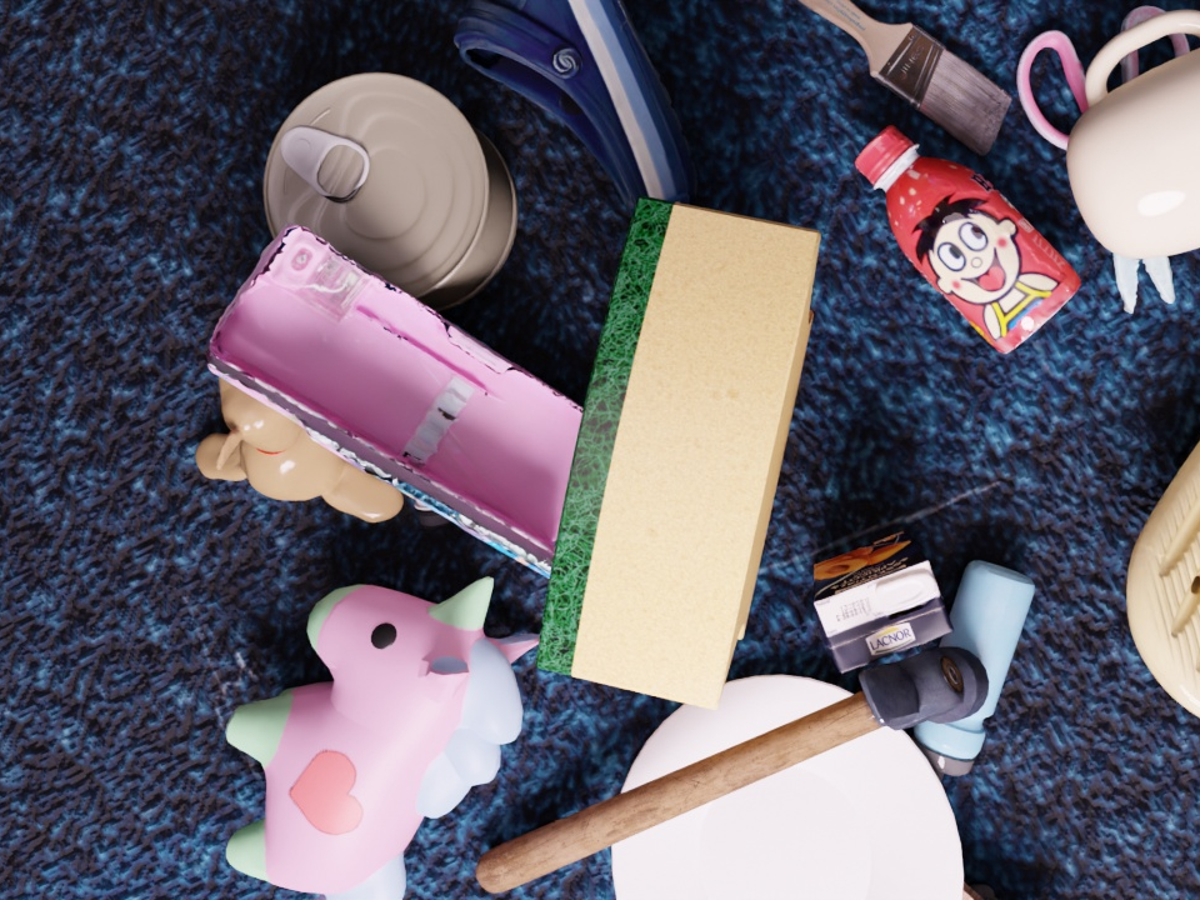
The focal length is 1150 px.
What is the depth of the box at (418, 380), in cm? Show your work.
Edges: (236, 295), (562, 506)
Real size ~ 20.3 cm
Size in pixels = sqrt((562 - 236)**2 + (506 - 295)**2) = 388 px
Depth = focal length * real size / size in pixels = 1150 * 20.3 / 388 = 60.2 cm
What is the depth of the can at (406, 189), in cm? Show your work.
Edges: (279, 128), (515, 236)
Real size ~ 15.0 cm
Size in pixels = sqrt((515 - 279)**2 + (236 - 128)**2) = 260 px
Depth = focal length * real size / size in pixels = 1150 * 15.0 / 260 = 66.3 cm
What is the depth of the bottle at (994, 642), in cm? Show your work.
Edges: (1005, 568), (937, 772)
Real size ~ 12.4 cm
Size in pixels = sqrt((1005 - 937)**2 + (772 - 568)**2) = 215 px
Depth = focal length * real size / size in pixels = 1150 * 12.4 / 215 = 66.3 cm
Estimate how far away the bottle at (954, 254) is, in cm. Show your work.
Edges: (870, 140), (1047, 321)
Real size ~ 14.1 cm
Size in pixels = sqrt((1047 - 870)**2 + (321 - 140)**2) = 253 px
Depth = focal length * real size / size in pixels = 1150 * 14.1 / 253 = 64.1 cm
